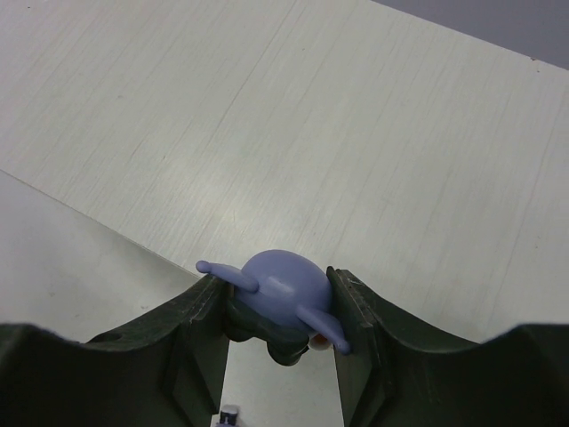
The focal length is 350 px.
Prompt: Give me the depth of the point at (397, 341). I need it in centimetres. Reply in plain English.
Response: The point at (397, 341) is at a depth of 6.3 cm.

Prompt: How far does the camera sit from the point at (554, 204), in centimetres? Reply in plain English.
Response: The distance between the camera and the point at (554, 204) comes out to 17.6 cm.

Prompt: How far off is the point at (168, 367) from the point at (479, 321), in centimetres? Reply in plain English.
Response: Going straight from the point at (479, 321) to the point at (168, 367) covers 15.1 cm.

